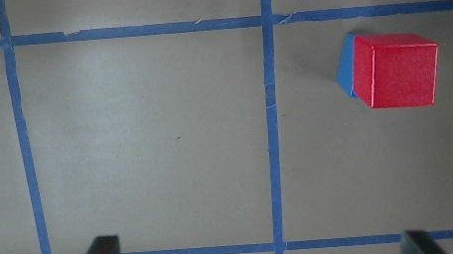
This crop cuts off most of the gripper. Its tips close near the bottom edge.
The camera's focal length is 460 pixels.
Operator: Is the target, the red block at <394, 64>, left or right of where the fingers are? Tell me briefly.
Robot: That's right.
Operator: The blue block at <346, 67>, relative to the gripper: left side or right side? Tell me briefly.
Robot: Should be right.
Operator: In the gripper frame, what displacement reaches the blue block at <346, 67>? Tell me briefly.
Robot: Shift 3.8 inches right, 1.5 inches up and 10.3 inches forward.
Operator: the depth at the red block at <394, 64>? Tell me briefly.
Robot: Looks like 13.4 inches.
